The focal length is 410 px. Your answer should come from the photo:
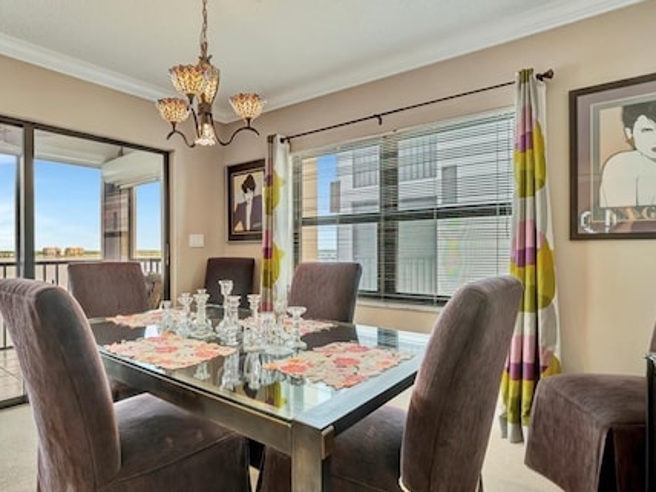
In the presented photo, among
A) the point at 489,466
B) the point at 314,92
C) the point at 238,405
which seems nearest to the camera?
the point at 238,405

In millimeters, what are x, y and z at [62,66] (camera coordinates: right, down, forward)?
(-1995, -1345, 2783)

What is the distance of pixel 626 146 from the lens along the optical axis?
2501 millimetres

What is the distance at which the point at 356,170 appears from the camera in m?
3.48

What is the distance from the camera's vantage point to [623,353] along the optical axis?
2520 mm

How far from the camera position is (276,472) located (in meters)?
1.36

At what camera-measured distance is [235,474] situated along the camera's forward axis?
148 cm

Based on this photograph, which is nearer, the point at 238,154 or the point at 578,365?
the point at 578,365

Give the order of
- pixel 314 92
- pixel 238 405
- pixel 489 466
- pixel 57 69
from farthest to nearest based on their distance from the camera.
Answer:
1. pixel 314 92
2. pixel 57 69
3. pixel 489 466
4. pixel 238 405

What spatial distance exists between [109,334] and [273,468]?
1.01 meters

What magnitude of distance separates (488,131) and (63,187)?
141 inches

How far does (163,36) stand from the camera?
101 inches

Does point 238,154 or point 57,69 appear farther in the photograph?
point 238,154

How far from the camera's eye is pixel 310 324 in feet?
7.06

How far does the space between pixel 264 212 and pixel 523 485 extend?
263cm

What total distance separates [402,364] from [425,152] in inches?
79.6

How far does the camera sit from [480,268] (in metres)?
2.97

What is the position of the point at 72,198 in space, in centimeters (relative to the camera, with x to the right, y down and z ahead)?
(-247, -46, 363)

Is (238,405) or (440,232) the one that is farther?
(440,232)

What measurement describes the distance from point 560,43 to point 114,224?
385 cm

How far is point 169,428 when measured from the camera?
4.57ft

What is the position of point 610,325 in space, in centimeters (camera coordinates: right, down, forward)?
(152, 44, 255)

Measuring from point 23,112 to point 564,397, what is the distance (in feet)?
11.9
